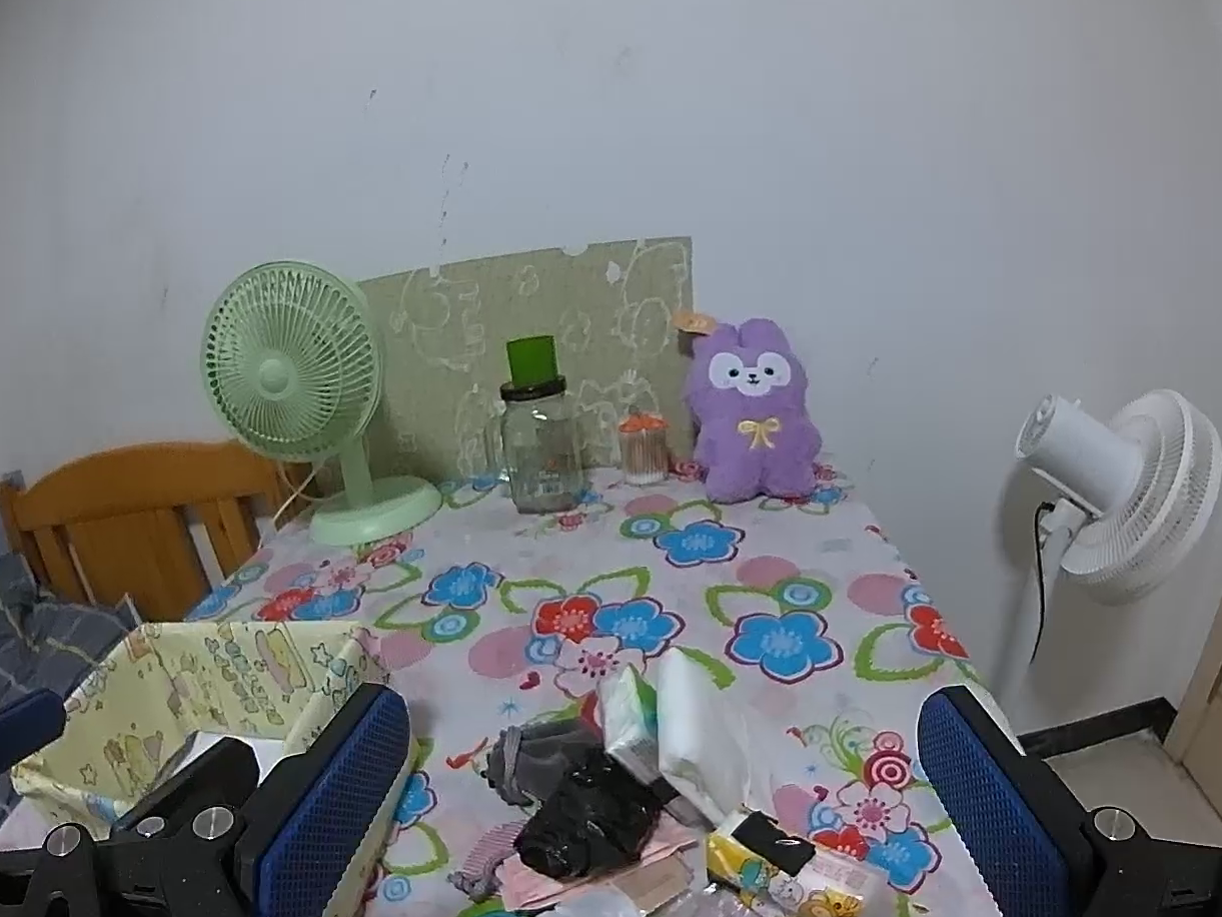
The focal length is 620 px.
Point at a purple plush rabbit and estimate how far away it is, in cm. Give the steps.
Location: (747, 377)
Edge pixels: (698, 420), (804, 403)
Apparent size = √((804 - 698)² + (420 - 403)²) = 107 px
True size ≈ 12.0 cm
Depth = focal length · true size / apparent size = 620 · 12.0 / 107 = 69.5 cm
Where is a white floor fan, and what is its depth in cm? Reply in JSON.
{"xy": [1142, 477], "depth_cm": 57.1}
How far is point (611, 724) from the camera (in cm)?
27.4
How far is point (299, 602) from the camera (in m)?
0.528
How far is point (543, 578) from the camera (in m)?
0.538
